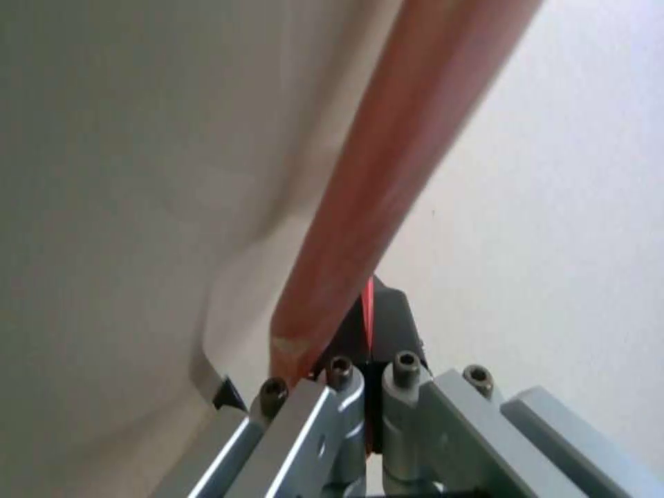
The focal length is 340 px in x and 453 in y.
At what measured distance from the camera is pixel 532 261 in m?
0.65

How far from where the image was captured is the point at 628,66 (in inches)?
24.60

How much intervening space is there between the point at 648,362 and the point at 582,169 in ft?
0.96

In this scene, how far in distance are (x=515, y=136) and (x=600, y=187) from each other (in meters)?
0.17

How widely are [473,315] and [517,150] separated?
0.837 feet

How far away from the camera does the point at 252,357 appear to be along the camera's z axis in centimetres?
72.2

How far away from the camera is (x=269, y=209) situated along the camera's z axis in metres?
0.60

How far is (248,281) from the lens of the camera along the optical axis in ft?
2.32

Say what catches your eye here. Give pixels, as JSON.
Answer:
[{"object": "bag", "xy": [388, 165]}]

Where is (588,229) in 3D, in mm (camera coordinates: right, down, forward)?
(485, -34, 632)

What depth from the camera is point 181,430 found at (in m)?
0.61

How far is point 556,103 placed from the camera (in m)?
0.64

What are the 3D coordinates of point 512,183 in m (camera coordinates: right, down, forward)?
(0.350, -0.101, 0.651)

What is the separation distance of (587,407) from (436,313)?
30.6 cm

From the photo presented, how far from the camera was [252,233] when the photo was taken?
0.61 metres
